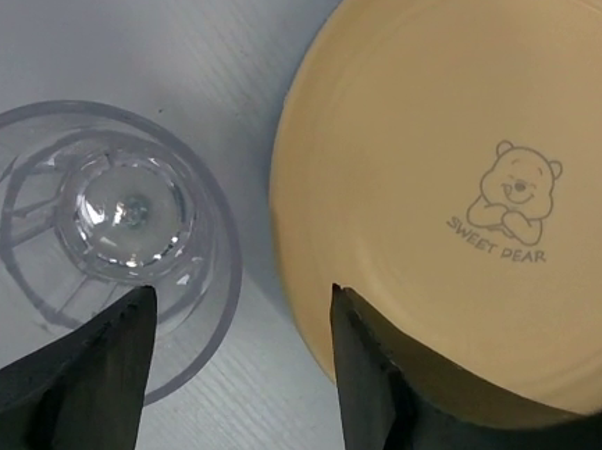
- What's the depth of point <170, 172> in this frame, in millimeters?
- 213 millimeters
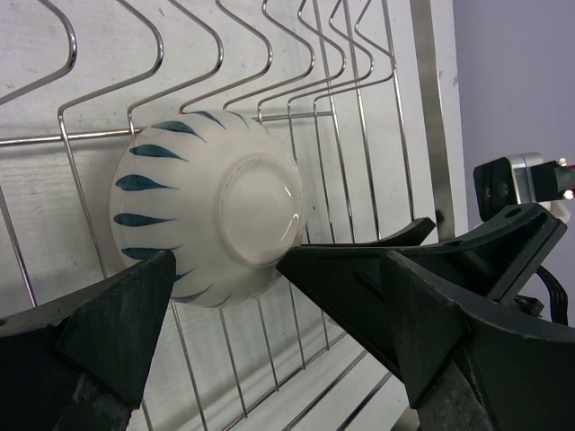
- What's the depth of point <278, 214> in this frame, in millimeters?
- 176 millimeters
